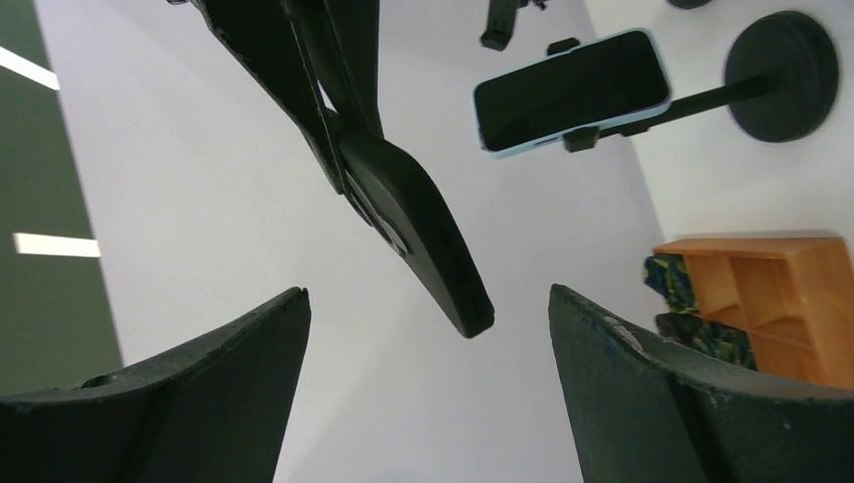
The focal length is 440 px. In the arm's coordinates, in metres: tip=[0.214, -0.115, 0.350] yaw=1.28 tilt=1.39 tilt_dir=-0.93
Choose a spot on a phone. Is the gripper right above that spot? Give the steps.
Phone: pixel (597, 86)
Spot straight below the gripper: (440, 293)
Error right in the picture ≈ -0.054 m (as if seen from straight overhead; perspective puts the point's pixel right of the landing spot)
Error up in the picture ≈ -0.218 m (as if seen from straight overhead; perspective puts the point's pixel above the landing spot)
Picture right, in the arm's axes = (cos(yaw), sin(yaw)) = (cos(1.28), sin(1.28)) = (0.287, 0.958)
Picture up, in the arm's axes = (-sin(yaw), cos(yaw)) = (-0.958, 0.287)
Move = error right × picture right + error up × picture up = -0.054 × (0.287, 0.958) + (-0.218) × (-0.958, 0.287) = (0.193, -0.114) m
Goal = tip + move = (0.214, -0.115) + (0.193, -0.114) = (0.407, -0.229) m
Distance to move = √(0.193² + (-0.114)²) = 0.224 m
Lined up (within 0.02 m)? 0.224 ≥ 0.02, so no
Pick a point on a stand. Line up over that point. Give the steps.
Stand: pixel (780, 75)
Spot straight below the gripper: (440, 293)
Error right in the picture ≈ -0.016 m (as if seen from straight overhead; perspective puts the point's pixel right of the landing spot)
Error up in the picture ≈ -0.247 m (as if seen from straight overhead; perspective puts the point's pixel above the landing spot)
Picture right, in the arm's axes = (cos(yaw), sin(yaw)) = (cos(1.28), sin(1.28)) = (0.287, 0.958)
Picture up, in the arm's axes = (-sin(yaw), cos(yaw)) = (-0.958, 0.287)
Move = error right × picture right + error up × picture up = -0.016 × (0.287, 0.958) + (-0.247) × (-0.958, 0.287) = (0.232, -0.086) m
Goal = tip + move = (0.214, -0.115) + (0.232, -0.086) = (0.446, -0.201) m
Distance to move = √(0.232² + (-0.086)²) = 0.247 m
Lined up already (within 0.02 m)? 0.247 ≥ 0.02, so no
